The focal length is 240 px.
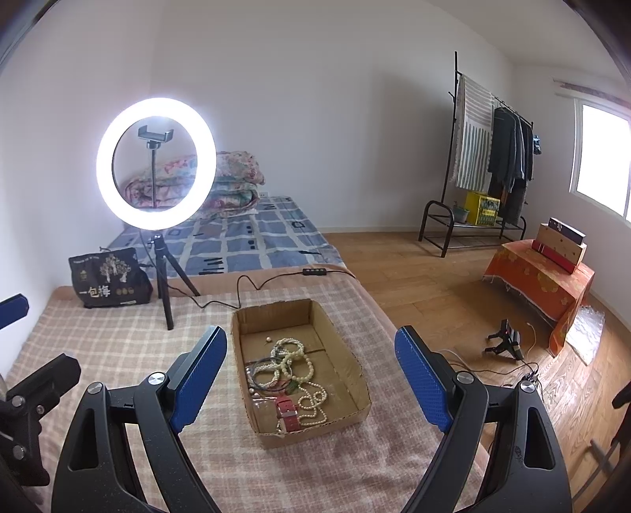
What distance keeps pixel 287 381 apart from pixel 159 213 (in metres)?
0.389

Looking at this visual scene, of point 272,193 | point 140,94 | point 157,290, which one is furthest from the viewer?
point 272,193

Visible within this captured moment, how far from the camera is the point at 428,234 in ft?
6.610

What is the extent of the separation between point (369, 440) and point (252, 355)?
250 mm

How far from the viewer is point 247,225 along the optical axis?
1.074 metres

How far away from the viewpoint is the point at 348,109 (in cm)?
149.4

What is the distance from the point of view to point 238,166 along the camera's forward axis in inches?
41.46

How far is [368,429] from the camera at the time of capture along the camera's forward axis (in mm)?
295

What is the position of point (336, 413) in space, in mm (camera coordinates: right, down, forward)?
(39, 227, 315)

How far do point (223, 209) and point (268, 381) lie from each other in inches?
39.07

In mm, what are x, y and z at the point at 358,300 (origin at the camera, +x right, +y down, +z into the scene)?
(118, 92, 582)

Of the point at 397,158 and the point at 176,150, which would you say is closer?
the point at 176,150

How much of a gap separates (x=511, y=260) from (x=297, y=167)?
156.3 centimetres

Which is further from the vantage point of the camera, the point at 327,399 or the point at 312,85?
the point at 312,85

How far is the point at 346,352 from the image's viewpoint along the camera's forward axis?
14.59 inches

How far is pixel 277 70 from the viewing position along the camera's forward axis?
1.245 m

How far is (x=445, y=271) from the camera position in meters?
1.455

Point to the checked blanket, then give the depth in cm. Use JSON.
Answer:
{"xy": [118, 347], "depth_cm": 36.9}

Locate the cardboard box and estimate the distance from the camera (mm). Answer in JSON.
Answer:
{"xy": [347, 347], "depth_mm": 372}
